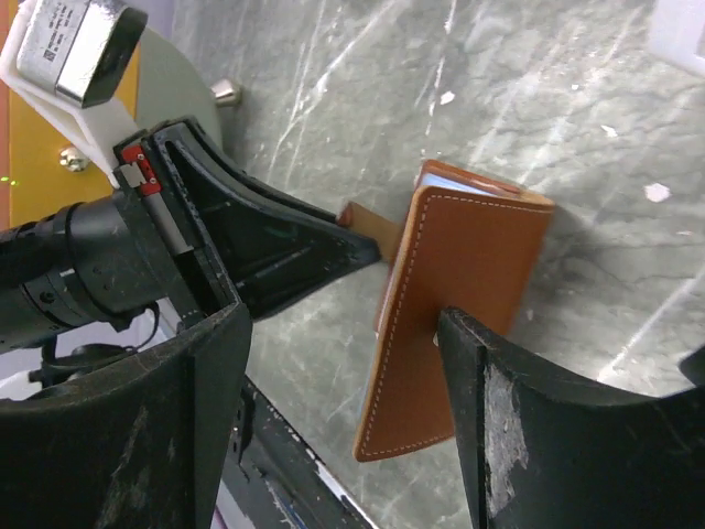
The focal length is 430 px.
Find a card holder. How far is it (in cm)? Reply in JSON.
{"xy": [466, 254], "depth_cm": 14.8}
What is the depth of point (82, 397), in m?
0.07
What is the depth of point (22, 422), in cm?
4.9
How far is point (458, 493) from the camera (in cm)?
22.2
